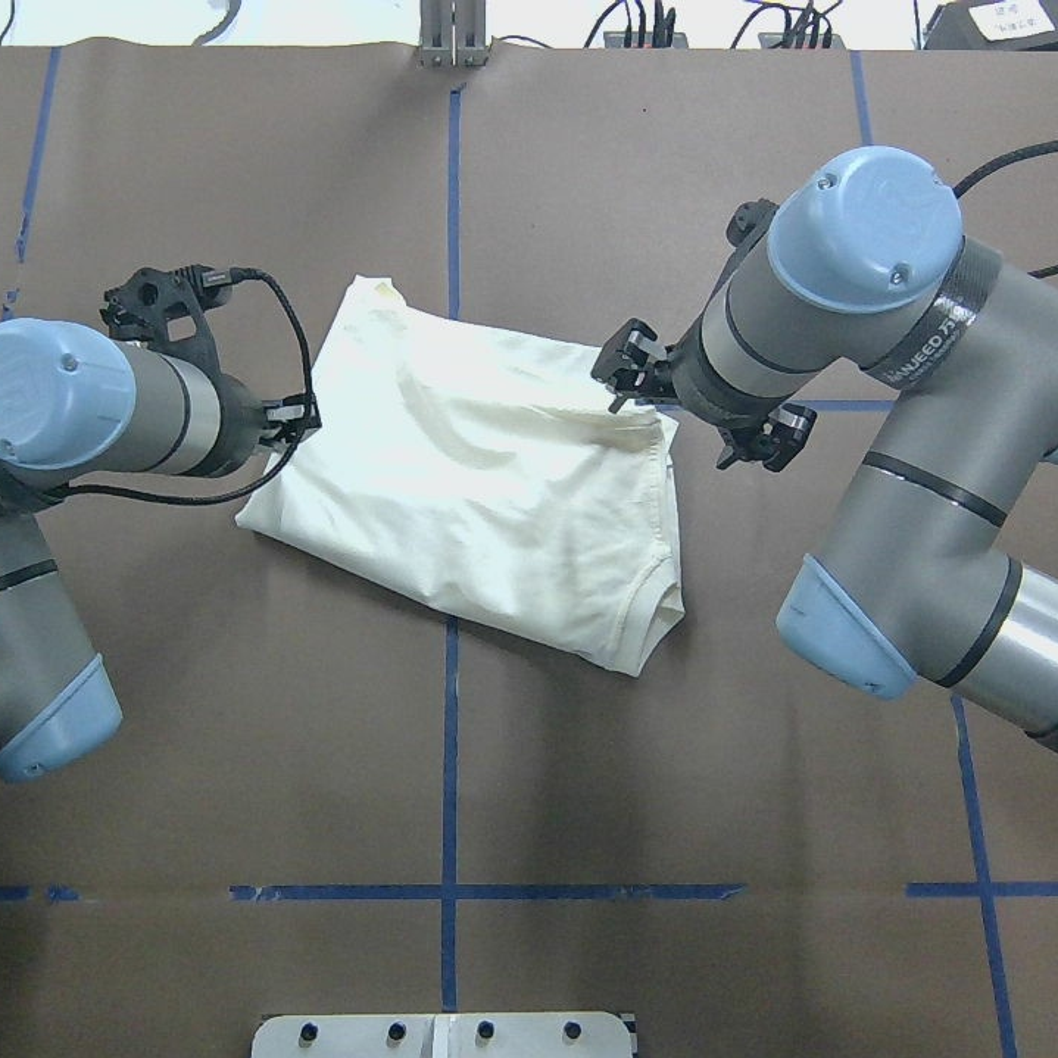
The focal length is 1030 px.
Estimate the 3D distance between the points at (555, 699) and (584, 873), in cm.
13.0
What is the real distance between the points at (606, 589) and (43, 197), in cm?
64.7
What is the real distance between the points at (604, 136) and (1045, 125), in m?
0.441
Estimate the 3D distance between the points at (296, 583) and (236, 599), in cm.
5.0
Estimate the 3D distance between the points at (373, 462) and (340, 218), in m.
0.268
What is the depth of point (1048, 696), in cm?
49.6
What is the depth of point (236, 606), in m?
0.831
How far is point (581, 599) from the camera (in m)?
0.809
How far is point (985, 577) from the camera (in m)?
0.502
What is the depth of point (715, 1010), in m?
0.732
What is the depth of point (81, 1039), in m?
0.717
